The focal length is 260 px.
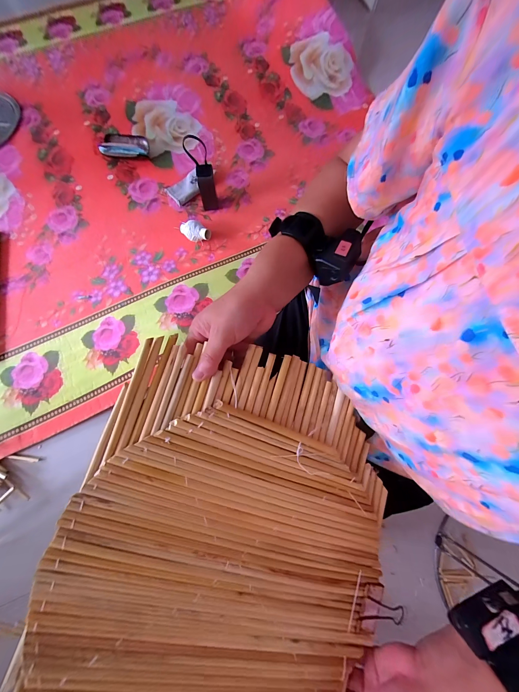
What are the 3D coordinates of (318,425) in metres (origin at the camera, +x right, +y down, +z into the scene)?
(0.069, 0.092, 0.300)

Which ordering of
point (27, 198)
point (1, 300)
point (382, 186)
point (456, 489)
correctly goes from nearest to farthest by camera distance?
1. point (456, 489)
2. point (382, 186)
3. point (1, 300)
4. point (27, 198)

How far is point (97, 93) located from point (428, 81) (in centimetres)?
127.9

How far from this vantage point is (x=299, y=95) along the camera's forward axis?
37.30 inches

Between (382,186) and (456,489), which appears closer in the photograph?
(456,489)

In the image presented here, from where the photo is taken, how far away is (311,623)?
276 mm

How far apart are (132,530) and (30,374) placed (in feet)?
2.315

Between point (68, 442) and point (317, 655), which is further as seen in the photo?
point (68, 442)

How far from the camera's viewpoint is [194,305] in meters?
0.738

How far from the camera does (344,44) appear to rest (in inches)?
39.77

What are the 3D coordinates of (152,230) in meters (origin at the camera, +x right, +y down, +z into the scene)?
(-0.341, -0.369, 0.821)

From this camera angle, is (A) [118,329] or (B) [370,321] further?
(A) [118,329]

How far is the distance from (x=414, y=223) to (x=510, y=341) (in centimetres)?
10.7

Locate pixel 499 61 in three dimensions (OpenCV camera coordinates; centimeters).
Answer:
(12.1, -14.4, 13.0)

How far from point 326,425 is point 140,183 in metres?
0.965

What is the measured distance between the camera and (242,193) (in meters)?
0.877

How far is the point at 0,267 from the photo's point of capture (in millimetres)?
782

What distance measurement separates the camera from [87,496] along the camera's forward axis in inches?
8.90

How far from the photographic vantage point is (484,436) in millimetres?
163

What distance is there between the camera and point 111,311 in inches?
29.70

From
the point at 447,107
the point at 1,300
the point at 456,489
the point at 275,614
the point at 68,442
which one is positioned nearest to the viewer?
the point at 447,107

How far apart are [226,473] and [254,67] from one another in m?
1.402

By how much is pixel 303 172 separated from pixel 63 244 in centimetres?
83.3
